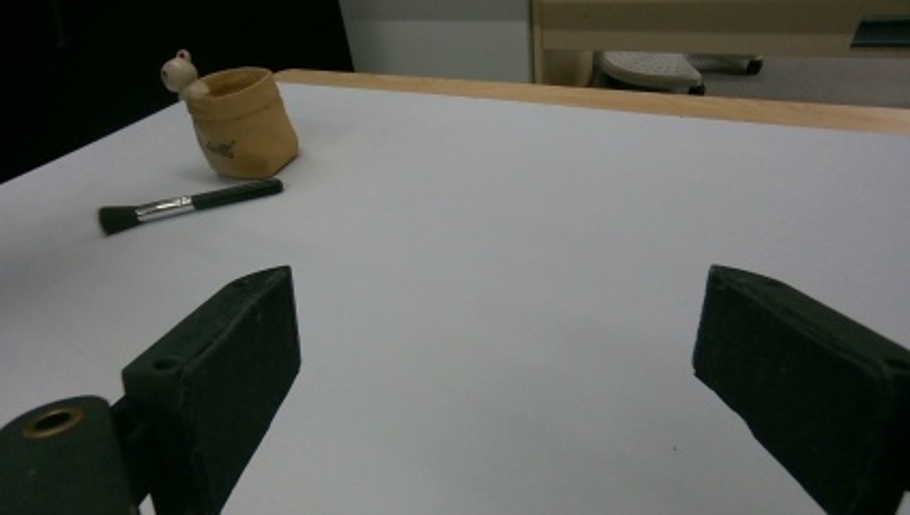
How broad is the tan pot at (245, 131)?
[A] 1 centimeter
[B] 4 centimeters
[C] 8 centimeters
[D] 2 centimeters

C

